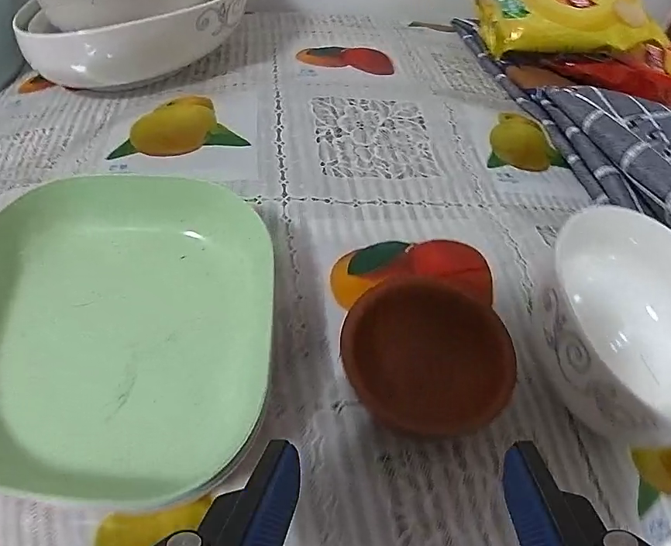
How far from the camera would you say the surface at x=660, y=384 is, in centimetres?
20.6 centimetres.
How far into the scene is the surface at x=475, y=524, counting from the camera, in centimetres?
16.4 centimetres.
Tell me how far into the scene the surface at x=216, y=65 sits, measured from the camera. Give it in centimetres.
35.4 centimetres.
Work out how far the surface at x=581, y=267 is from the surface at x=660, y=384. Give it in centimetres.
8.0 centimetres.
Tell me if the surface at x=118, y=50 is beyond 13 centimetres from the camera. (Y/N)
Y.
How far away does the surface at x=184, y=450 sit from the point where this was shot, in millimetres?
162 millimetres.
